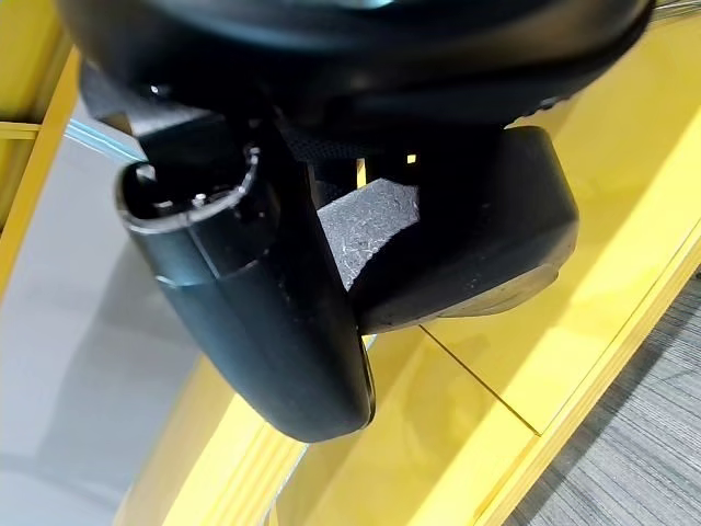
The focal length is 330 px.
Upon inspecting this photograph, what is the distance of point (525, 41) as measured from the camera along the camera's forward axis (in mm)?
51

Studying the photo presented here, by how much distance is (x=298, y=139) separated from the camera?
0.06m

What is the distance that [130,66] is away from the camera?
0.05m

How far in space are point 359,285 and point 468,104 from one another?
43mm

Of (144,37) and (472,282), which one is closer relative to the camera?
(144,37)

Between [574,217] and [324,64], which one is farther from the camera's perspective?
[574,217]

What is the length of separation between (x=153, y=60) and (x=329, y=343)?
57 mm

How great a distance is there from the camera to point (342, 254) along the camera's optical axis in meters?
0.09

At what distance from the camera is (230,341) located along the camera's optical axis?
0.215ft

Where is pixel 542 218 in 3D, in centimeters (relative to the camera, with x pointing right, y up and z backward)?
(4.4, 1.2, -7.5)

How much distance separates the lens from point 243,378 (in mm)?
71

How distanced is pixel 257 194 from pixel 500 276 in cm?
5.5

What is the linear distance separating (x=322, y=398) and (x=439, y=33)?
72 millimetres

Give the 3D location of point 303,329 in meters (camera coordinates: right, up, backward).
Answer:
(-0.009, -0.012, -0.067)

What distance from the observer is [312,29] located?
0.152ft

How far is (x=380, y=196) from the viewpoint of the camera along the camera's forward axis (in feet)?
0.29

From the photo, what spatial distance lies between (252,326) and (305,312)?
1.0cm

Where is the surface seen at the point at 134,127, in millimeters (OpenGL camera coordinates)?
(-34, 23, -53)

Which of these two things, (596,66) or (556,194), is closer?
(596,66)

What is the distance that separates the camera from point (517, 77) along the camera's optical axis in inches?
2.21

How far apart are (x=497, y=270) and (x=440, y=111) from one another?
1.42 inches
